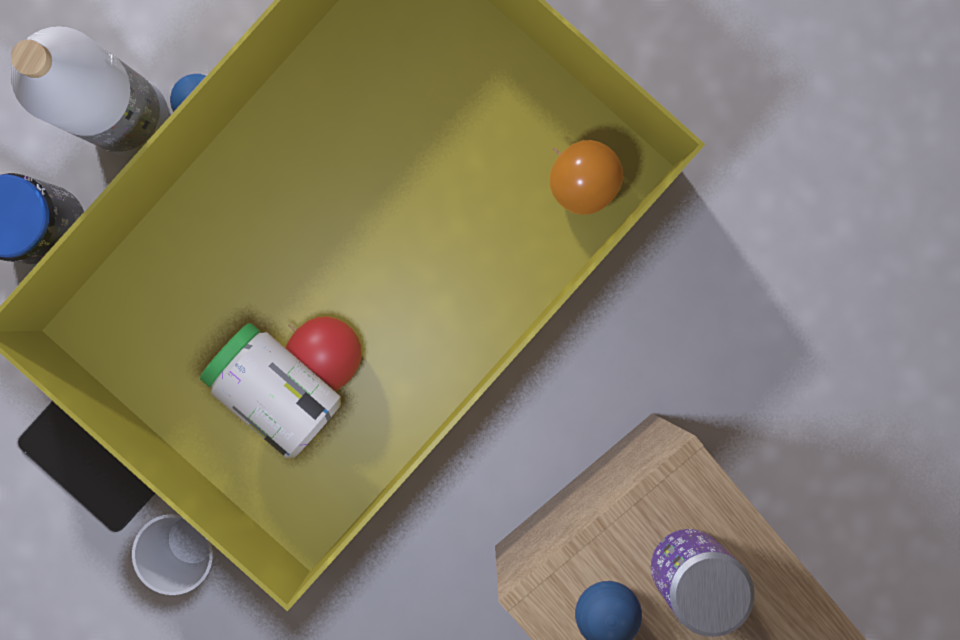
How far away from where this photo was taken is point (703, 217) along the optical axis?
1.402 m

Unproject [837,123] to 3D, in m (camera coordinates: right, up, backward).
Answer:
(0.390, 0.214, -1.403)

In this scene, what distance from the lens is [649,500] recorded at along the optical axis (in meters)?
1.121

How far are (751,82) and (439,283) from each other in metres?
0.404

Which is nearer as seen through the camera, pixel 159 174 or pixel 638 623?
pixel 638 623

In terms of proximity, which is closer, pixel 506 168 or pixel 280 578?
pixel 280 578

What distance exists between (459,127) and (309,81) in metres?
0.171

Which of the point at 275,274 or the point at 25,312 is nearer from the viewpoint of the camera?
the point at 25,312

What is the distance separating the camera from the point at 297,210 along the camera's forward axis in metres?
1.399

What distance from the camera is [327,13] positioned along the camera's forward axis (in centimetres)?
140.0

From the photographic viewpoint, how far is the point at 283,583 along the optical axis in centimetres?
128.2

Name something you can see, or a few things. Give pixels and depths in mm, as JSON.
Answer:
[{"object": "can", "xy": [702, 583], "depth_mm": 999}, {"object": "phone", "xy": [84, 468], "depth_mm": 1393}]

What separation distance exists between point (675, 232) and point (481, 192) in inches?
8.49

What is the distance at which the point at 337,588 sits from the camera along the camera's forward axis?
140.1 cm

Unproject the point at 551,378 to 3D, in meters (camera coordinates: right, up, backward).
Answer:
(0.078, -0.064, -1.402)

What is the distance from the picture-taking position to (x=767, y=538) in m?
1.121

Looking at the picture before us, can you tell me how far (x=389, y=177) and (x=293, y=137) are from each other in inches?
4.45

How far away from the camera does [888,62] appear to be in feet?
4.602
